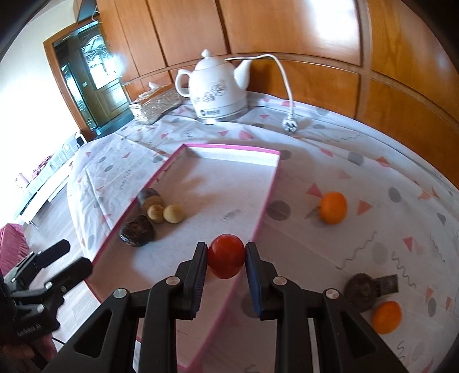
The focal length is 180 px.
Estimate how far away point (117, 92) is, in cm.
298.7
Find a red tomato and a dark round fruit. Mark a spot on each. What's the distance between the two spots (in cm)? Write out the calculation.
Red tomato: at (226, 260), depth ≈ 10.5 cm
Dark round fruit: at (137, 230), depth ≈ 21.2 cm
Offset in the image plane ≈ 11.7 cm
Depth offset = 21.2 − 10.5 = 10.7 cm
Distance = √(offset in the image plane² + depth offset²) = √(11.7² + 10.7²) = 15.9 cm
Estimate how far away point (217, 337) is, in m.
0.140
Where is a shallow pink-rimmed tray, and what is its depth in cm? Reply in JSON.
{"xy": [241, 200], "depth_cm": 24.3}
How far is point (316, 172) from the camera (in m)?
0.254
